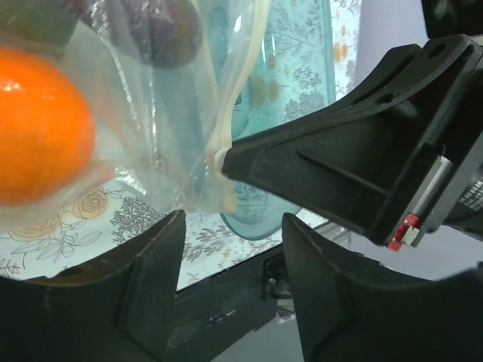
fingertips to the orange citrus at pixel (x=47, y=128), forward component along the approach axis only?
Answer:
2.0 centimeters
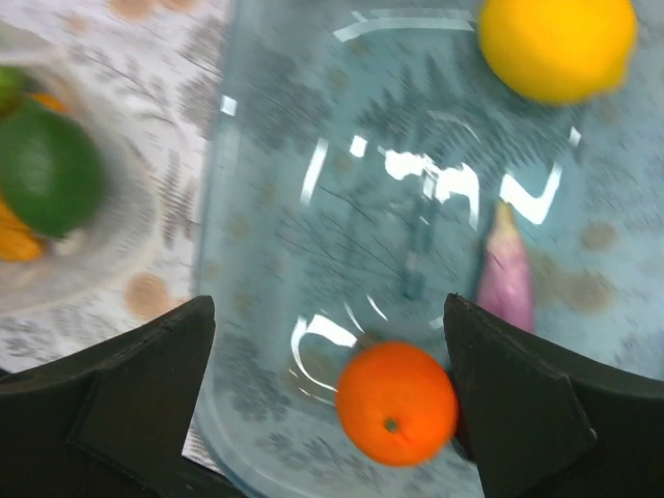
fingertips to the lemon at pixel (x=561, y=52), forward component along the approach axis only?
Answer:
13.8 centimeters
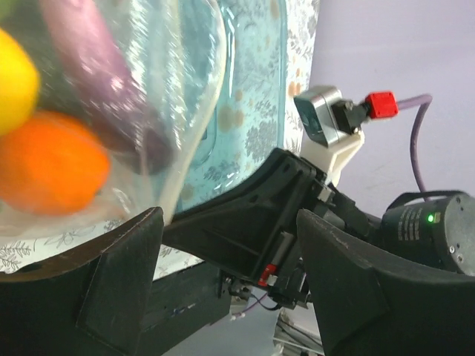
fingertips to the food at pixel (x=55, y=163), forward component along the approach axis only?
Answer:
4.2 centimeters
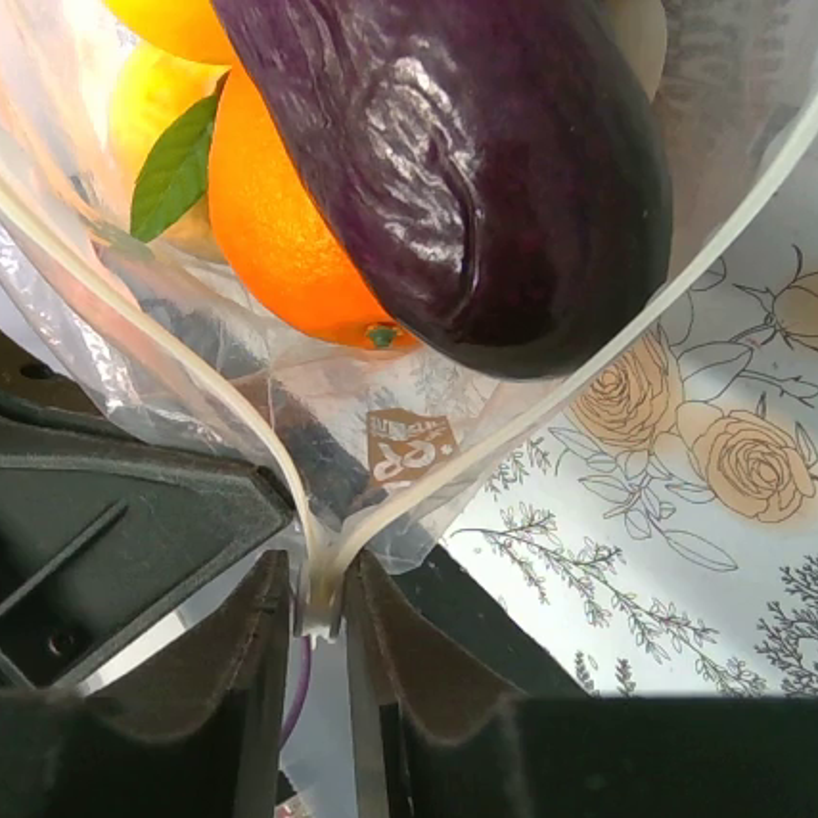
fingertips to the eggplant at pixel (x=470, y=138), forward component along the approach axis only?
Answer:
1.0 centimeters
